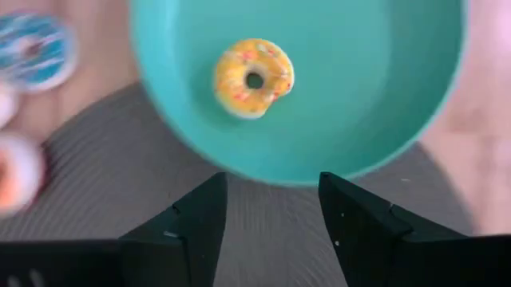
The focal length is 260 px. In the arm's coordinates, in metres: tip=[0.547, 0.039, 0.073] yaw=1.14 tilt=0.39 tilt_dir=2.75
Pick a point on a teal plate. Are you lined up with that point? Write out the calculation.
Teal plate: at (383, 96)
Spot straight below the gripper: (273, 176)
Error right in the picture: about 0.075 m
Error up in the picture: about 0.052 m
Picture right, in the arm's axes = (cos(yaw), sin(yaw)) = (cos(1.14), sin(1.14)) = (0.418, 0.909)
Picture up, in the arm's axes = (-sin(yaw), cos(yaw)) = (-0.909, 0.418)
Move = error right * picture right + error up * picture up = 0.075 * (0.418, 0.909) + 0.052 * (-0.909, 0.418) = (-0.016, 0.090) m
New position = tip + move = (0.547, 0.039) + (-0.016, 0.090) = (0.531, 0.129) m
Distance to move = sqrt((-0.016)^2 + 0.090^2) = 0.091 m
Lined up (within 0.02 m)? 0.091 >= 0.02, so no
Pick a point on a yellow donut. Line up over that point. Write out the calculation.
Yellow donut: at (253, 78)
Spot straight below the gripper: (273, 176)
Error right in the picture: about -0.011 m
Error up in the picture: about 0.059 m
Picture right, in the arm's axes = (cos(yaw), sin(yaw)) = (cos(1.14), sin(1.14)) = (0.418, 0.909)
Picture up, in the arm's axes = (-sin(yaw), cos(yaw)) = (-0.909, 0.418)
Move = error right * picture right + error up * picture up = -0.011 * (0.418, 0.909) + 0.059 * (-0.909, 0.418) = (-0.058, 0.015) m
New position = tip + move = (0.547, 0.039) + (-0.058, 0.015) = (0.489, 0.054) m
Distance to move = sqrt((-0.058)^2 + 0.015^2) = 0.060 m
Lined up already (within 0.02 m)? 0.060 >= 0.02, so no
